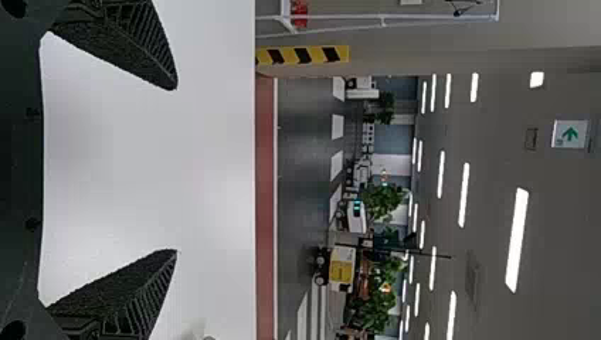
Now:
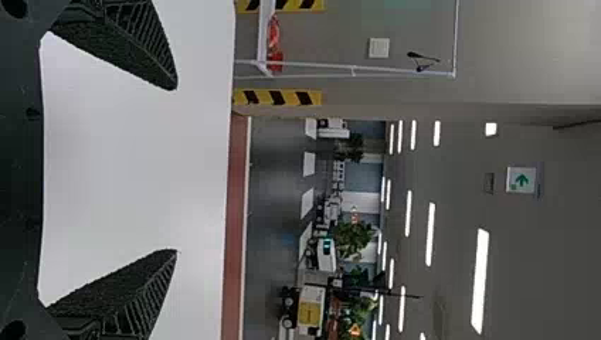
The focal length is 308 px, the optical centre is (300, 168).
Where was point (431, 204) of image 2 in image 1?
[466, 164]
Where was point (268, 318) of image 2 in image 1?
[301, 275]
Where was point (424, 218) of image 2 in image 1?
[458, 179]
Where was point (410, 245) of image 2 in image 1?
[442, 207]
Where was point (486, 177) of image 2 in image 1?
[528, 133]
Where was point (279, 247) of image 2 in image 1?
[309, 209]
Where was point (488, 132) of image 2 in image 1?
[533, 83]
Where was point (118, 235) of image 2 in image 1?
[151, 177]
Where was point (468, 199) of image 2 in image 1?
[507, 157]
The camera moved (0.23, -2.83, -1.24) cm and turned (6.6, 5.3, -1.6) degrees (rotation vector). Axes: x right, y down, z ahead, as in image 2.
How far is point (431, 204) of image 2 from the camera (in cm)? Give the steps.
In image 1: (466, 164)
Lens distortion: small
Corrected for the turn = (466, 164) rotated by (-6.6, -5.3, 1.6) degrees = (431, 203)
Disparity in y = 203 - 204 = -1 px, too small to triangulate
Depth ≈ 614.7 cm
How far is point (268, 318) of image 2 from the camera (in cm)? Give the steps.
In image 1: (301, 275)
Lens distortion: small
Corrected for the turn = (301, 275) rotated by (-6.6, -5.3, 1.6) degrees = (268, 317)
Disparity in y = 317 - 318 = -1 px, too small to triangulate
Depth ≈ 436.1 cm
